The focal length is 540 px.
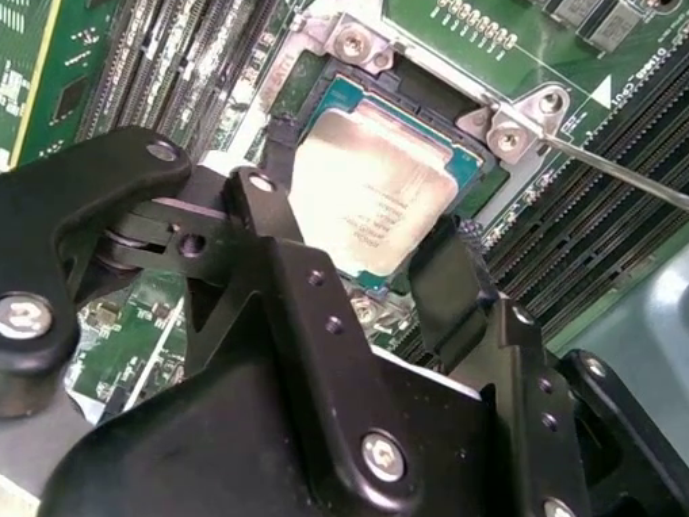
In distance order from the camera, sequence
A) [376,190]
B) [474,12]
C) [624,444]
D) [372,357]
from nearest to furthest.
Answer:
[372,357], [624,444], [474,12], [376,190]

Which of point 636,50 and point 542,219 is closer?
point 636,50

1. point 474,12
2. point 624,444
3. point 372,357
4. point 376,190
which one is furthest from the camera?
point 376,190

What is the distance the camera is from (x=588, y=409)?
11.0 centimetres

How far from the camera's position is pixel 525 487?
0.07 m

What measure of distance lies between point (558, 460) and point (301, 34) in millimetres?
106

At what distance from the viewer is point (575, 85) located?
134 mm

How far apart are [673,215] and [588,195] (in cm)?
2.3

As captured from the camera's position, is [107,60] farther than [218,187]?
Yes

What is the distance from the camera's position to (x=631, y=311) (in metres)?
0.17

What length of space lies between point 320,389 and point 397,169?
8.6 centimetres

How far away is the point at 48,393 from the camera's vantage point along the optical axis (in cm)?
6.0

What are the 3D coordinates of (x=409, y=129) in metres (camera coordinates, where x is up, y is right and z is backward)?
(0.033, 0.017, -0.138)

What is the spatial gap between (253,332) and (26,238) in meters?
0.03

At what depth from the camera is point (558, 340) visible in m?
0.18

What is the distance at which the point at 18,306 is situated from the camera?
0.06m

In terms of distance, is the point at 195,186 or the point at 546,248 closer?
the point at 195,186

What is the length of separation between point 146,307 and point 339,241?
0.08 m

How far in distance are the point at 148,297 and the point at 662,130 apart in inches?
6.43

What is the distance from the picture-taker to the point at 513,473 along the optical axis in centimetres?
7.5

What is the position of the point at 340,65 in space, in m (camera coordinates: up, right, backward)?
(0.047, -0.001, -0.130)

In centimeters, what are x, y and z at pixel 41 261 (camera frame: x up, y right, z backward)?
(0.0, -3.8, -6.6)

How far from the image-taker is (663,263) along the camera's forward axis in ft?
0.54
